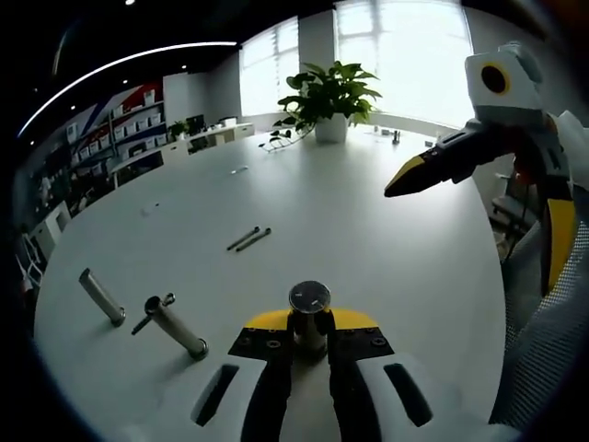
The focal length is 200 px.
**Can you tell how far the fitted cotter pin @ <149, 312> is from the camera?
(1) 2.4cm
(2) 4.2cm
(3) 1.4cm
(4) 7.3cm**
(4)

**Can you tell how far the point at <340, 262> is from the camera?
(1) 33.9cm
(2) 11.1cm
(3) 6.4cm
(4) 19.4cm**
(4)

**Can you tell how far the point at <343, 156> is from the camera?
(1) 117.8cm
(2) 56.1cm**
(2)

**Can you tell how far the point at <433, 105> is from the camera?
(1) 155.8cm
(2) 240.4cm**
(1)

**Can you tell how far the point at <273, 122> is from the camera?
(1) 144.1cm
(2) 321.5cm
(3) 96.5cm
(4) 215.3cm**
(2)

